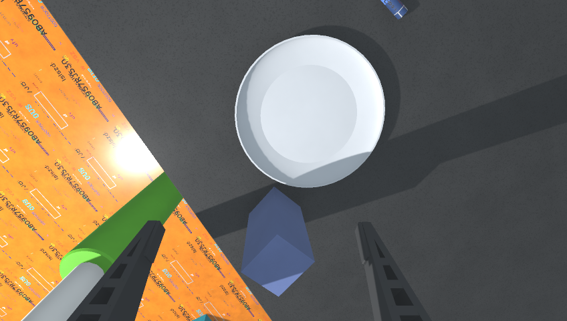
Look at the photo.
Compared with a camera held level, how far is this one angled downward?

~73 degrees

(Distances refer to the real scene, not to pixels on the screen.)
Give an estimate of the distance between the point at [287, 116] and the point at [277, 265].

~193mm

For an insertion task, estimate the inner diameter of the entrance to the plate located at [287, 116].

~200mm

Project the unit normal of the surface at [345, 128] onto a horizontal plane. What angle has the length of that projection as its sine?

~0 degrees

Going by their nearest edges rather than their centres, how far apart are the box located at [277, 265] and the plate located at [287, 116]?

~15mm

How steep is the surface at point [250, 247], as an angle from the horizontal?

~90 degrees

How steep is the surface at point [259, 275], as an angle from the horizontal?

~0 degrees

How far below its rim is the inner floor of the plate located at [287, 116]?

~15mm

